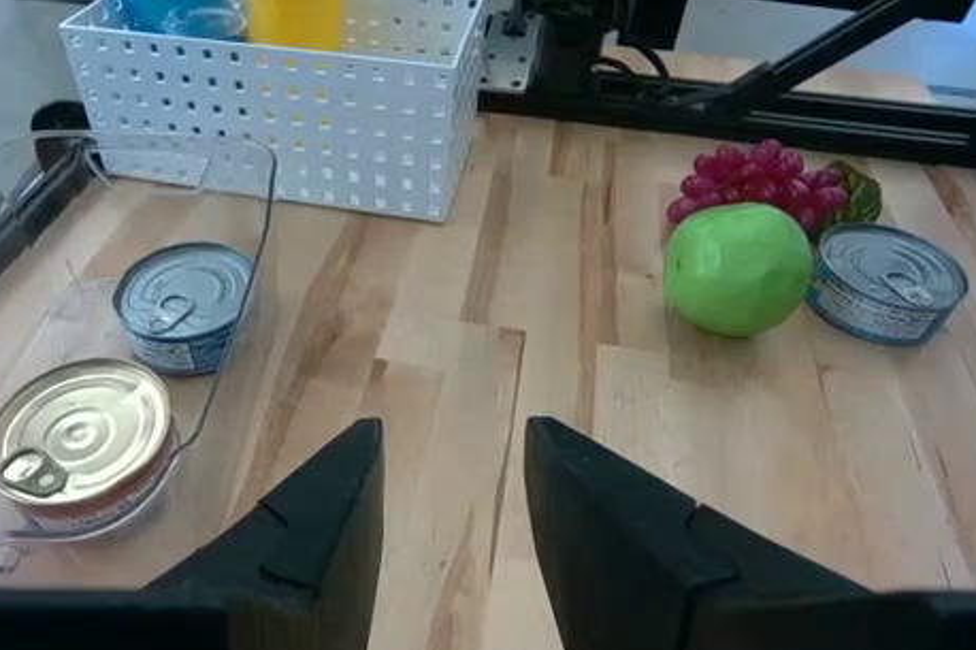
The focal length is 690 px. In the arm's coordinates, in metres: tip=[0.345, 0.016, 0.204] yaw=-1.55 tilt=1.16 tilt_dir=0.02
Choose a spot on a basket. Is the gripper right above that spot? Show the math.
Basket: pixel (275, 90)
Where the gripper would land: below the picture
Error right in the picture ≈ -0.092 m
Error up in the picture ≈ 0.385 m
Picture right, in the arm's axes = (cos(yaw), sin(yaw)) = (cos(-1.55), sin(-1.55)) = (0.021, -1.000)
Picture up, in the arm's axes = (-sin(yaw), cos(yaw)) = (1.000, 0.021)
Move = error right * picture right + error up * picture up = -0.092 * (0.021, -1.000) + 0.385 * (1.000, 0.021) = (0.383, 0.100) m
Goal = tip + move = (0.345, 0.016) + (0.383, 0.100) = (0.728, 0.116) m
Distance to move = sqrt(0.383^2 + 0.100^2) = 0.396 m
Lined up (within 0.02 m)? 0.396 >= 0.02, so no
